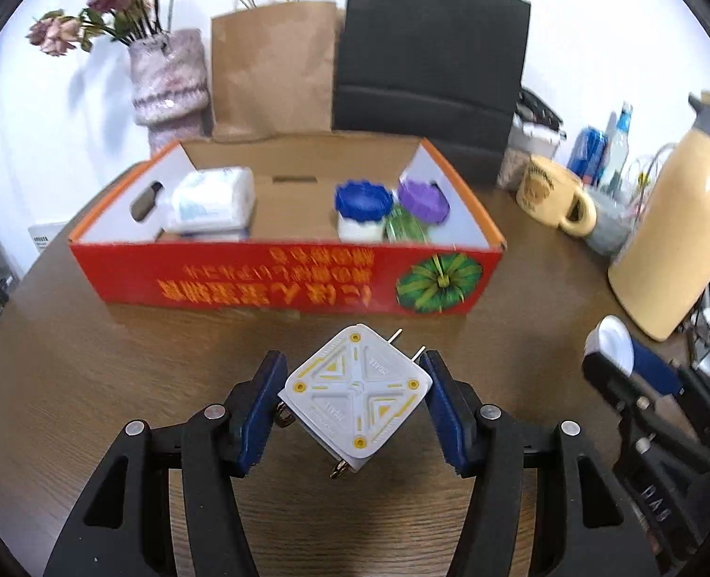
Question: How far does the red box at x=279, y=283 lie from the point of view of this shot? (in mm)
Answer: 178 millimeters.

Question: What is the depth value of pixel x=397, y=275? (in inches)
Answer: 7.0 inches.

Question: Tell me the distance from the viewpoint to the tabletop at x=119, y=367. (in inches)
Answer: 6.0 inches.

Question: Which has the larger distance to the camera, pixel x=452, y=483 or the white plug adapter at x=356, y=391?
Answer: Pixel x=452, y=483.

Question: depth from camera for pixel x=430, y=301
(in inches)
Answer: 7.8 inches.

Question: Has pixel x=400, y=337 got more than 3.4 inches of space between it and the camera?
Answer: Yes.

